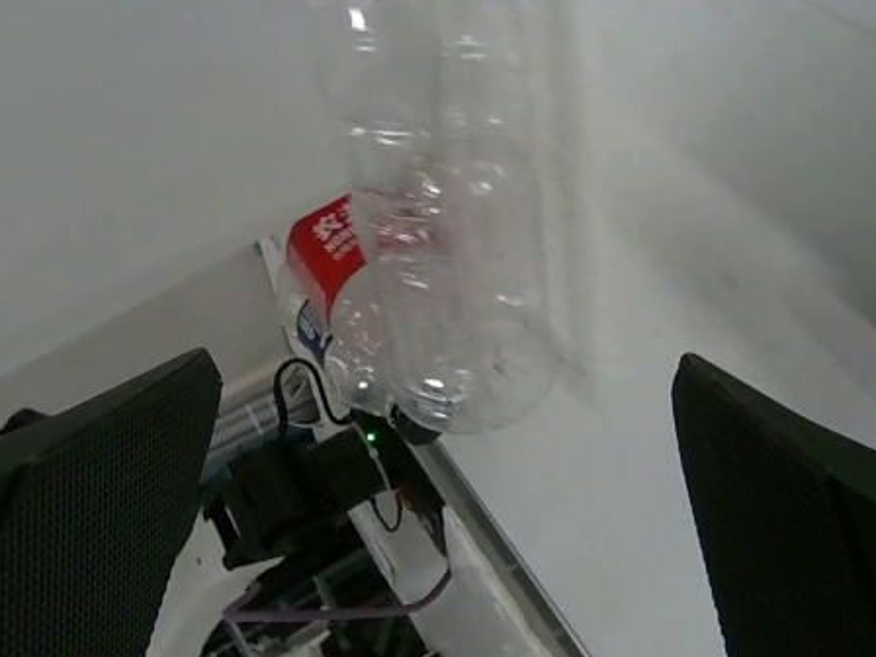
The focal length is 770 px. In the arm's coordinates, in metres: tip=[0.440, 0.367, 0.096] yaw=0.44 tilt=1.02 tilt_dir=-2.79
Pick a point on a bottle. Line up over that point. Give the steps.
Bottle: at (444, 298)
Where the gripper would land: (742, 215)
Offset right in the picture: about -0.079 m
Offset up in the picture: about -0.084 m
Picture right, in the arm's axes = (cos(yaw), sin(yaw)) = (cos(0.44), sin(0.44)) = (0.905, 0.426)
Picture up, in the arm's axes = (-sin(yaw), cos(yaw)) = (-0.426, 0.905)
Move = offset right * picture right + offset up * picture up = -0.079 * (0.905, 0.426) + (-0.084) * (-0.426, 0.905) = (-0.036, -0.110) m
Target = tip + move = (0.440, 0.367) + (-0.036, -0.110) = (0.404, 0.257) m
Distance to move = sqrt((-0.036)^2 + (-0.110)^2) = 0.116 m
Lined up already (within 0.02 m)? 0.116 >= 0.02, so no
